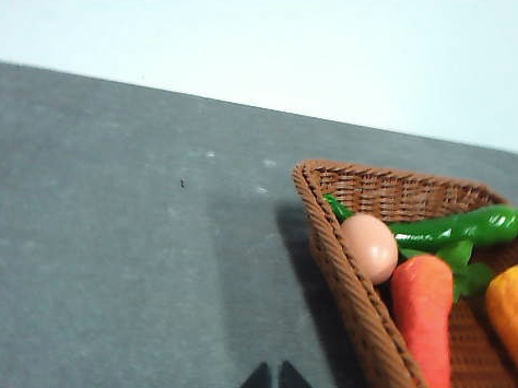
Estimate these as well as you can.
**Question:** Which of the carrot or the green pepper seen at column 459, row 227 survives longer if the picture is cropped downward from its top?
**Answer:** The carrot.

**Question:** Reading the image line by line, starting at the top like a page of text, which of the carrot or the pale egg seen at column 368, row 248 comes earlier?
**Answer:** The pale egg.

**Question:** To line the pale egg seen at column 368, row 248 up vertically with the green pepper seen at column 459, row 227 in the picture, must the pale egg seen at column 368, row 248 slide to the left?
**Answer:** No.

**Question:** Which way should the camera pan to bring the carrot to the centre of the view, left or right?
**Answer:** Right.

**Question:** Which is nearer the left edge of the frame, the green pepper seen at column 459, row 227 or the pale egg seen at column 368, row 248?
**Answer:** The pale egg.

